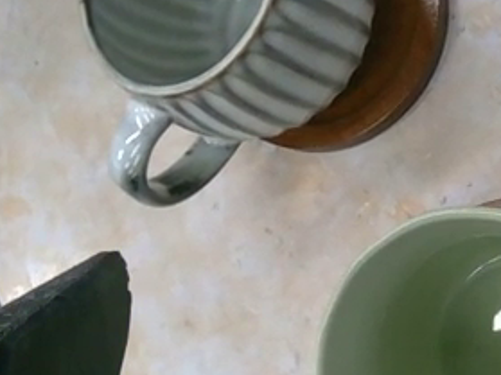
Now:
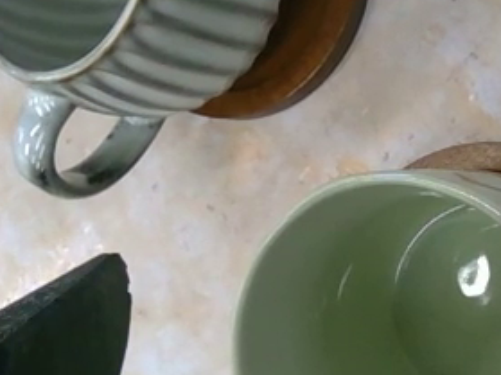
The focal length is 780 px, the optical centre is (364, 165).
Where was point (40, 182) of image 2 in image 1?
[129, 187]
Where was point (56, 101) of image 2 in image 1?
[157, 114]
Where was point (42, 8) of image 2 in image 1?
[146, 28]
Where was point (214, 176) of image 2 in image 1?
[275, 202]
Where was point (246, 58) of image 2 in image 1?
[329, 95]
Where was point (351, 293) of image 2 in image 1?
[412, 319]
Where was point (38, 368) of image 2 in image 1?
on the gripper
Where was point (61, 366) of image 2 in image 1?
on the gripper
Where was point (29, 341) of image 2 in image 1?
on the gripper
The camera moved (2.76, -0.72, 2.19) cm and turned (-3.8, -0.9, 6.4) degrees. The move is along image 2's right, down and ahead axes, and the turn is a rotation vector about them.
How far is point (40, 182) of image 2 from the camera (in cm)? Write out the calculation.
Same point in image 1: (129, 187)
Lens distortion: small
Without the rotation = (129, 187) rotated by (3.8, 0.9, -6.4) degrees = (143, 161)
Disparity in x = 143 - 40 = 103 px
Pixels from centre = 143 - 364 = -221 px
Depth = (focal length × move right - pixels from centre × move ahead) / disparity = (780 × 2.76 - (-221) × 2.19) / 103 = (2152.8 - (-483.99)) / 103 = 2636.79 / 103 = 25.6 cm
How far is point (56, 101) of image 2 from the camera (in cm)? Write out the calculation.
Same point in image 1: (157, 114)
Lens distortion: small
Without the rotation = (157, 114) rotated by (3.8, 0.9, -6.4) degrees = (162, 85)
Disparity in x = 162 - 56 = 106 px
Pixels from centre = 162 - 364 = -202 px
Depth = (focal length × move right - pixels from centre × move ahead) / disparity = (780 × 2.76 - (-202) × 2.19) / 106 = (2152.8 - (-442.38)) / 106 = 2595.18 / 106 = 24.5 cm
